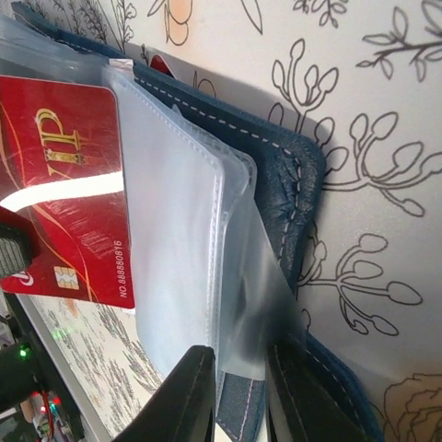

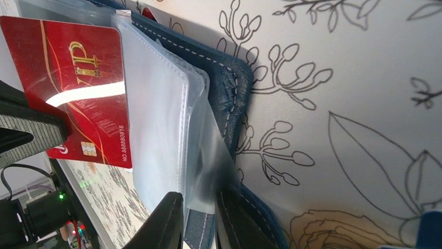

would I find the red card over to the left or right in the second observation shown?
left
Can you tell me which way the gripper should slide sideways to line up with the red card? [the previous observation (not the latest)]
left
